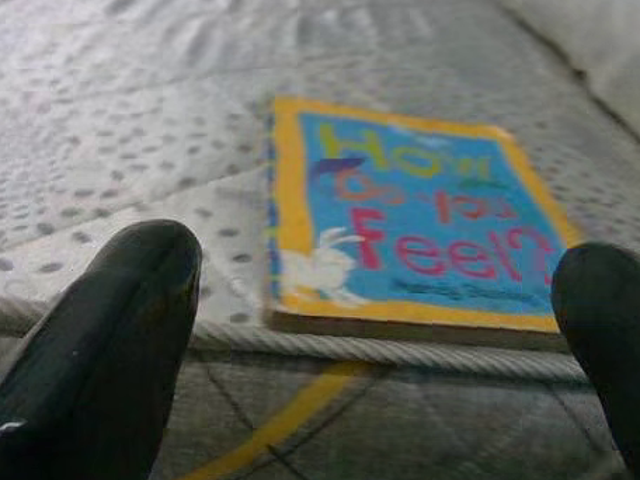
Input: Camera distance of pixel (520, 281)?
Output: 26.4 centimeters
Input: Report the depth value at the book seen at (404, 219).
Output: 28.7 centimeters
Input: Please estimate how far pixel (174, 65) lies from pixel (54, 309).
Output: 35.7 centimeters
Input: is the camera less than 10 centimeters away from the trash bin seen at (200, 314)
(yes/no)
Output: not in the image
